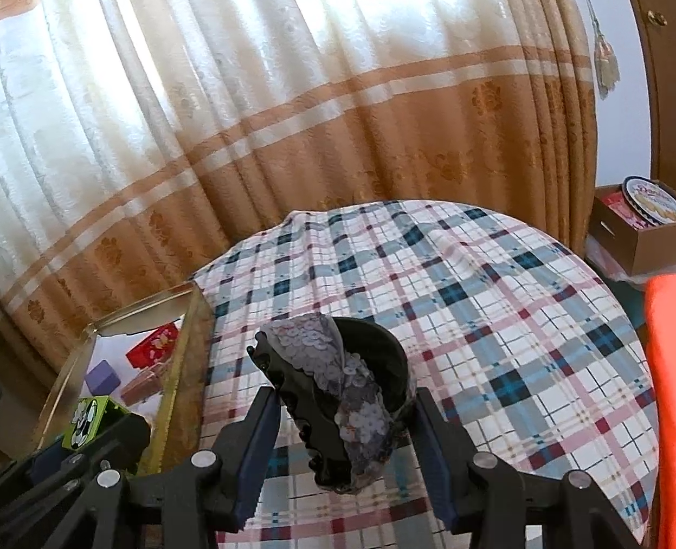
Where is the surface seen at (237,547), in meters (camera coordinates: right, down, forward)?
(-0.064, 0.167, 0.148)

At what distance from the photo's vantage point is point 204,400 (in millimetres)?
272

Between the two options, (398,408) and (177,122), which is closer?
(398,408)

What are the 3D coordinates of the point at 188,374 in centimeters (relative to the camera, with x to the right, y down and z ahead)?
(-13.2, 8.6, 26.3)

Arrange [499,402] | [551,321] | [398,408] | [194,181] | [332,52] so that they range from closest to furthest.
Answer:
1. [398,408]
2. [499,402]
3. [551,321]
4. [332,52]
5. [194,181]

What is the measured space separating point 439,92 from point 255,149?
1.283 feet

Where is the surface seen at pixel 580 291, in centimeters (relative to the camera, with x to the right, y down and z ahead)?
(19.0, 0.8, 21.1)

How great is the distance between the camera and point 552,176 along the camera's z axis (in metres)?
0.636

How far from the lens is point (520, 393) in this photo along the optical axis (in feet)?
0.574

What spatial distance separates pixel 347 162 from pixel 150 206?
1.383ft

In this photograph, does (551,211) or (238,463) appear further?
(551,211)

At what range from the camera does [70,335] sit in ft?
2.581

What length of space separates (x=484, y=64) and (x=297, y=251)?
60.9 cm

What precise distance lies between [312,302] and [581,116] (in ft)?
2.472

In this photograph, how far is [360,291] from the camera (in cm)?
32.6

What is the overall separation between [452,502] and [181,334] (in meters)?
0.279

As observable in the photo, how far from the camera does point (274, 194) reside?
647mm

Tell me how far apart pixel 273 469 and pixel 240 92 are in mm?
592

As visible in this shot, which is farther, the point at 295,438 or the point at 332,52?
the point at 332,52

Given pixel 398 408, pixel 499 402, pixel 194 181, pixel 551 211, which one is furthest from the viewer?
pixel 551 211

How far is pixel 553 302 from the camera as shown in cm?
21.7

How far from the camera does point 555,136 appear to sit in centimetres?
59.0

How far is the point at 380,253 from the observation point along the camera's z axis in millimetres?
370
